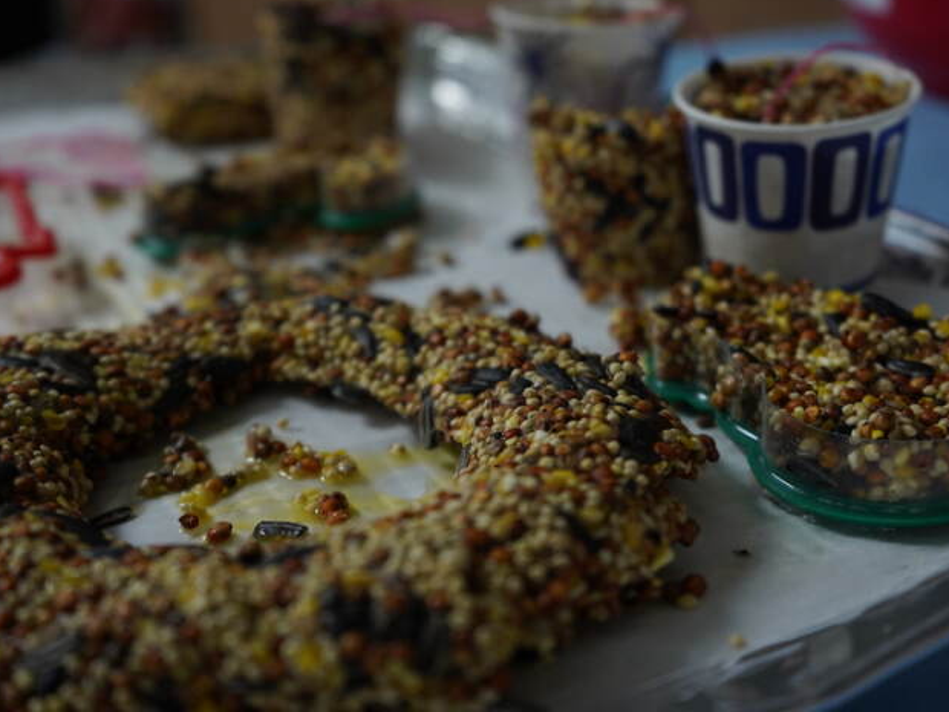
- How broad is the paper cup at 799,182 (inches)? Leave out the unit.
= 2.2
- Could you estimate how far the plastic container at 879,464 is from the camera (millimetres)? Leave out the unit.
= 372
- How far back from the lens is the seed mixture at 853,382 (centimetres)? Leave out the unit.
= 39.2
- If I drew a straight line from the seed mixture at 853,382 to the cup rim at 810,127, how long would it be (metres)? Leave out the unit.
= 0.071
